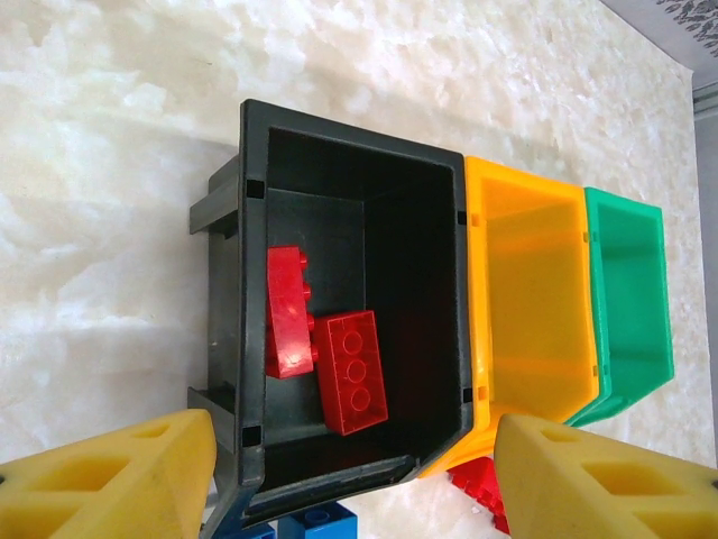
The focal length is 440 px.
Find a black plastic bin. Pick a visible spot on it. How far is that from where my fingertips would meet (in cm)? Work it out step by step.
Where the fingertips would meet: at (355, 434), depth ≈ 9.4 cm
Black plastic bin: at (370, 202), depth ≈ 27.9 cm
Ahead = object depth - fingertip depth = 27.9 - 9.4 = 18.5 cm
Right of the fingertips ≈ 1.1 cm
Down from the fingertips ≈ -7.9 cm
Distance = sqrt(ahead^2 + right^2 + down^2) = sqrt(18.5^2 + 1.1^2 + (-7.9)^2) = 20.1 cm
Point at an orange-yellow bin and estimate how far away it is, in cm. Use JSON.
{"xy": [534, 367], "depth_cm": 31.6}
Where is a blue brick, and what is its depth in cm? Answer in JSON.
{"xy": [330, 521], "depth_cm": 22.4}
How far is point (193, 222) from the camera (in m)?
0.221
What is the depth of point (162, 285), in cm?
21.8
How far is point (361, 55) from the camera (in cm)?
29.9
